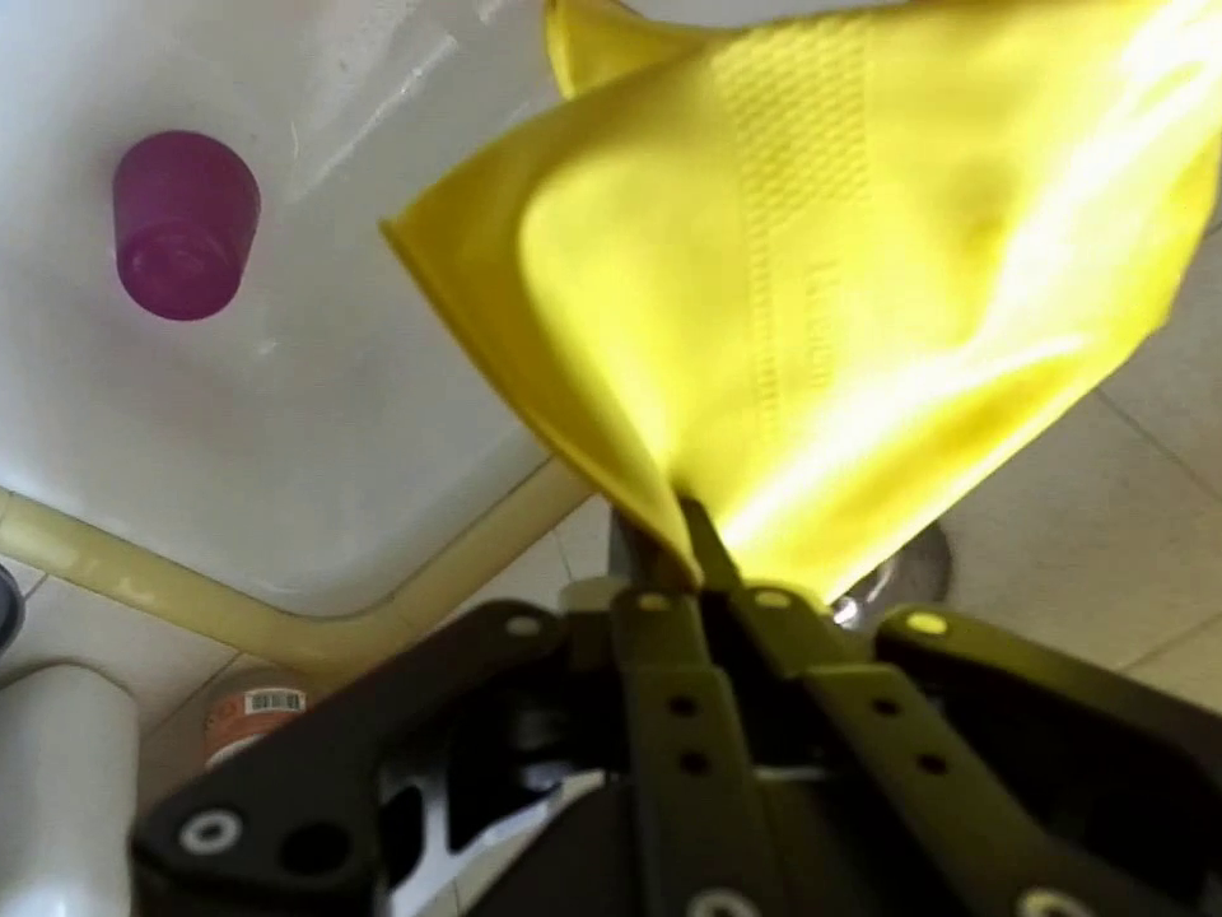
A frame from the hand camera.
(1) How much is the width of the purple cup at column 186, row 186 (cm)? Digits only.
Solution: 7.1
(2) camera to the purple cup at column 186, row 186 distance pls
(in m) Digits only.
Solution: 0.465
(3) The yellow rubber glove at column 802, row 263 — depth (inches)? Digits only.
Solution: 6.2
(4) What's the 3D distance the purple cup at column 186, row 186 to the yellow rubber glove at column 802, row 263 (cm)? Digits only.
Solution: 38.3
